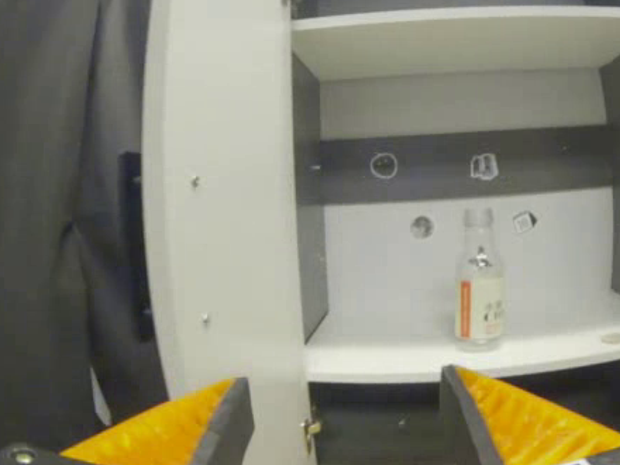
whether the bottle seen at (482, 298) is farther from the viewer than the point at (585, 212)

no

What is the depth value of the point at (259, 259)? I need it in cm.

18.5 cm

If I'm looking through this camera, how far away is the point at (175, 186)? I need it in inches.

4.7 in

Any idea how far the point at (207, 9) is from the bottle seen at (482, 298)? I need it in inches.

8.3 in

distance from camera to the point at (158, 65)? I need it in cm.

11.1 cm

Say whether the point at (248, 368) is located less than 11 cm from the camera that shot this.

no

